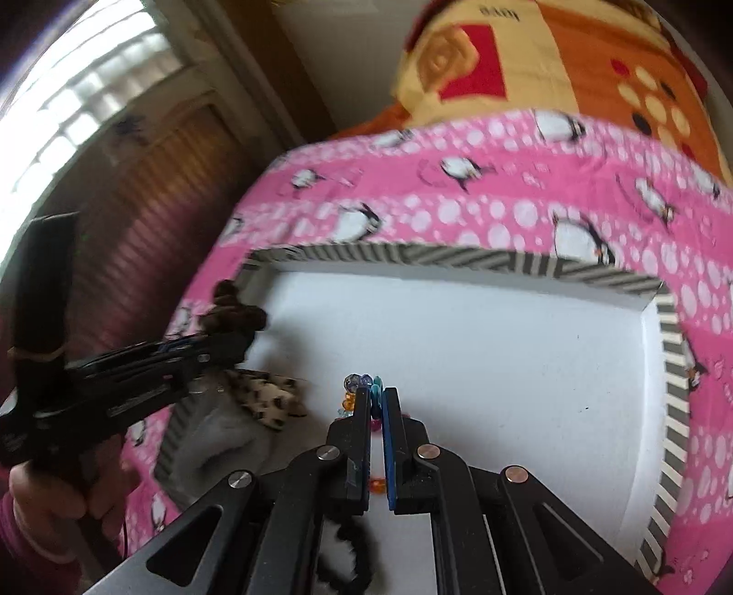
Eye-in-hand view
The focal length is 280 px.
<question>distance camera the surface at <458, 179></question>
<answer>Depth: 0.217 m.</answer>
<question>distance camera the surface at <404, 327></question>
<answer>Depth: 0.185 m.</answer>
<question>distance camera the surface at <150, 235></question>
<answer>Depth: 0.343 m.</answer>
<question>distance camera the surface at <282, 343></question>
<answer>Depth: 0.216 m.</answer>
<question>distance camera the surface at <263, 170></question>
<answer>Depth: 0.503 m.</answer>
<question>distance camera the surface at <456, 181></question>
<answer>Depth: 0.217 m.</answer>
